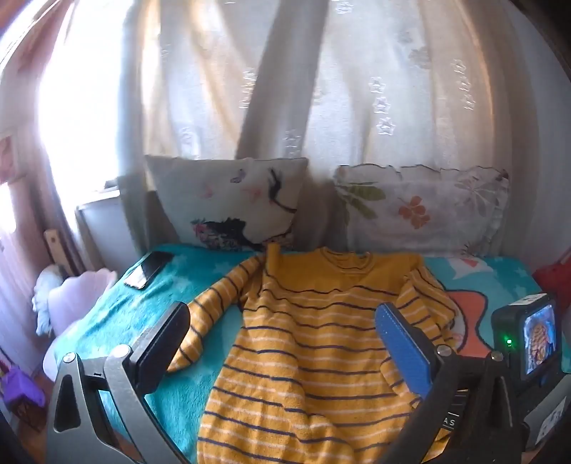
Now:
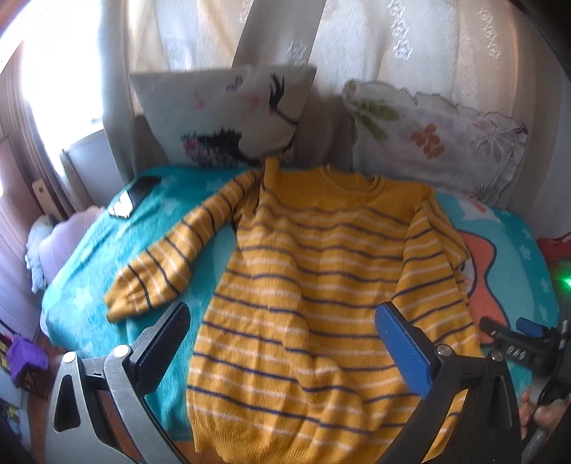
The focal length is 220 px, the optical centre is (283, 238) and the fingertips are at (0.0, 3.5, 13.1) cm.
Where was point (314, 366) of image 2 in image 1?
[309, 422]
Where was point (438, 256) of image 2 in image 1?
[425, 320]
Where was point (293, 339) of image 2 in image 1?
[291, 401]
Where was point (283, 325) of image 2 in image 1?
[282, 391]
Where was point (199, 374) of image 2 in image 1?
[210, 428]
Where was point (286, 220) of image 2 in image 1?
[286, 301]
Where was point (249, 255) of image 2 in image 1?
[254, 333]
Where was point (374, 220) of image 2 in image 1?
[365, 296]
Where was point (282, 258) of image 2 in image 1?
[282, 336]
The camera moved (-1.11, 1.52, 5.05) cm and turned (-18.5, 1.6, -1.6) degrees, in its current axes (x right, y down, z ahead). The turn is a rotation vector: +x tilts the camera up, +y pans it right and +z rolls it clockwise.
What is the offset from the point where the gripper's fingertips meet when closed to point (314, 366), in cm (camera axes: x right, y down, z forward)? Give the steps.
Match in image 1: (309, 422)
Lens distortion: too large to triangulate
Depth by eye ≈ 17.8 cm
Right of the camera ≈ 2.9 cm
Down from the camera ≈ 11.9 cm
Offset = (right, down, depth) - fingertips = (2.9, 11.9, 17.8) - (0.0, 3.5, 13.1) = (2.9, 8.4, 4.7) cm
Is that point where the fingertips would close? no
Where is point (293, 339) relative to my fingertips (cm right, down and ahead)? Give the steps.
Match in image 1: (291, 401)
Lens distortion: too large to triangulate
Depth by eye ≈ 19.7 cm
Right of the camera ≈ 1.0 cm
Down from the camera ≈ 9.8 cm
Offset = (right, down, depth) - fingertips = (1.0, 9.8, 19.7) - (0.0, 3.5, 13.1) = (1.0, 6.3, 6.6) cm
Is that point where the fingertips would close? no
